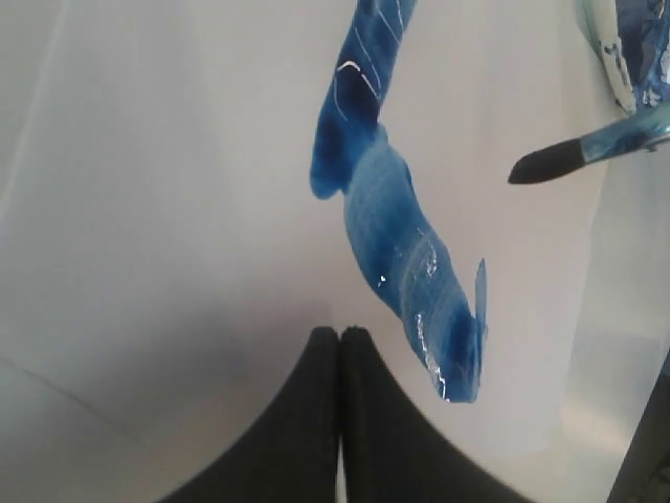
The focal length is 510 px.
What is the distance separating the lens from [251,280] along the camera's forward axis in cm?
12.4

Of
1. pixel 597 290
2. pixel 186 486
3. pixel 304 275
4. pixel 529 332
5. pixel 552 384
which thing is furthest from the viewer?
pixel 597 290

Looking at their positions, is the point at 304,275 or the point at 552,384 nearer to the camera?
the point at 304,275

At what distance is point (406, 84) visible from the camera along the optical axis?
0.540 ft

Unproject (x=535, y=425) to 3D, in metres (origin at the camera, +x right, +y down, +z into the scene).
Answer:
(0.102, 0.100, 0.263)

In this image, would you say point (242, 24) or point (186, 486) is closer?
point (186, 486)

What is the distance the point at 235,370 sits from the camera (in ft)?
0.399

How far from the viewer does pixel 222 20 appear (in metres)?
0.114

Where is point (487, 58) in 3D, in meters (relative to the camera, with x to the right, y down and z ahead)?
(0.060, -0.066, 0.201)

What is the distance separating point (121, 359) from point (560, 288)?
239mm

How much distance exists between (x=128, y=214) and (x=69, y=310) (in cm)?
2.0

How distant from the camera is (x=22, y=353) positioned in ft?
0.292

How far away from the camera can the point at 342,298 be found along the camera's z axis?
0.149 metres

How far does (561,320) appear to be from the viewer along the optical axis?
0.923 feet

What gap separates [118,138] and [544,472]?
0.279 metres

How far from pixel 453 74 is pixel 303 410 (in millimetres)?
141

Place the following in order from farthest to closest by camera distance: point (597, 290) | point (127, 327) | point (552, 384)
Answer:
point (597, 290), point (552, 384), point (127, 327)

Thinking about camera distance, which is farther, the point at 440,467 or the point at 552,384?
the point at 552,384

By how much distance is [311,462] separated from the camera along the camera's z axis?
2.65 inches

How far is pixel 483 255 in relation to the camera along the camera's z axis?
210mm

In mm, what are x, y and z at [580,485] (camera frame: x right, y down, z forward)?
(156, 162, 328)

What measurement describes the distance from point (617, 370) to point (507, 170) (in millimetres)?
236

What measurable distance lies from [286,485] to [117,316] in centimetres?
5.5
